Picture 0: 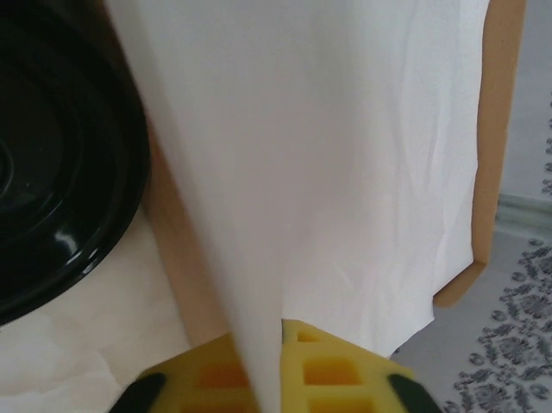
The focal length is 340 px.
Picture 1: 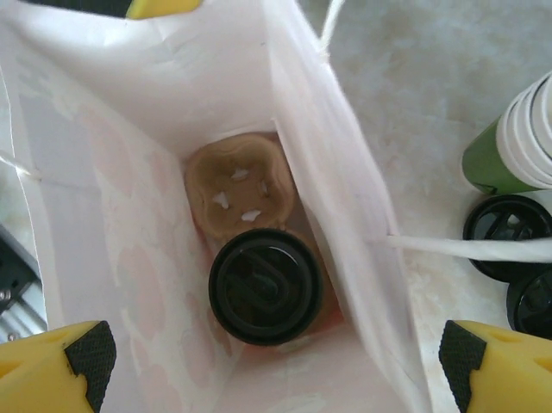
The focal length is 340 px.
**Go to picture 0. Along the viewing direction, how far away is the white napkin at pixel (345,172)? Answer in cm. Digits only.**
16.5

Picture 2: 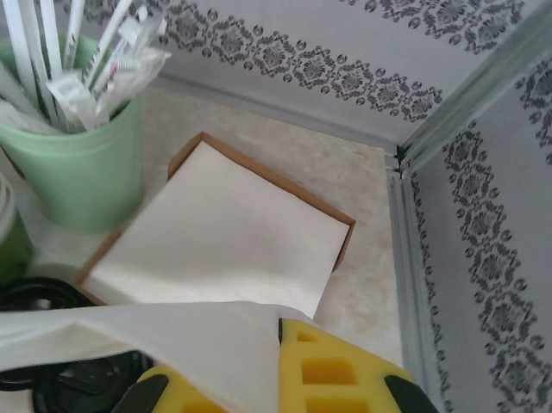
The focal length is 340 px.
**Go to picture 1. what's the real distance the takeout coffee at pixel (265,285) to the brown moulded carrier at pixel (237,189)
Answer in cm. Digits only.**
13.5

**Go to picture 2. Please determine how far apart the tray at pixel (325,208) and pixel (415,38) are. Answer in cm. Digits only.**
25.1

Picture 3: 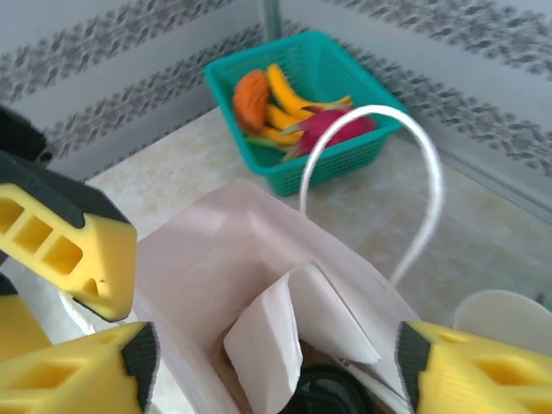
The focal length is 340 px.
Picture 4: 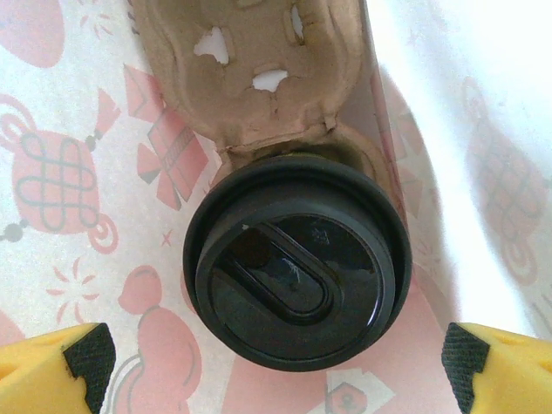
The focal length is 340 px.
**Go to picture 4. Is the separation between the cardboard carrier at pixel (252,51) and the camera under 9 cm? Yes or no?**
no

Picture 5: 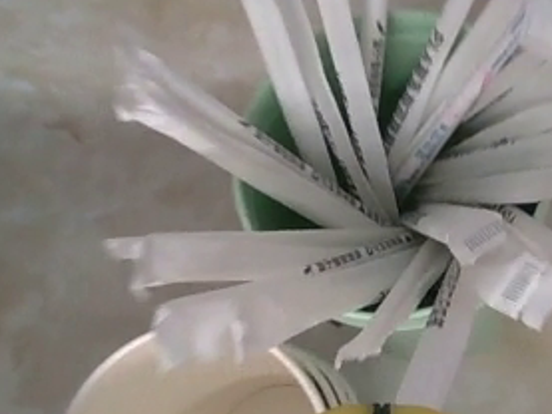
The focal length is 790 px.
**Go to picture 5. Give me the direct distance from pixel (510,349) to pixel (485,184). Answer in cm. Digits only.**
15.7

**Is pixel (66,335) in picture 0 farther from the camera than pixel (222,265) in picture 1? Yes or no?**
no

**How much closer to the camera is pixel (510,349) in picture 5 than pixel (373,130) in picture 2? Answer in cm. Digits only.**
20.1

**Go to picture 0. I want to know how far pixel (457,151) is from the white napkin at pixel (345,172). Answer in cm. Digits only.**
8.0

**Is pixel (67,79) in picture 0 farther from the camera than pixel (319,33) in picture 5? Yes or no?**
no

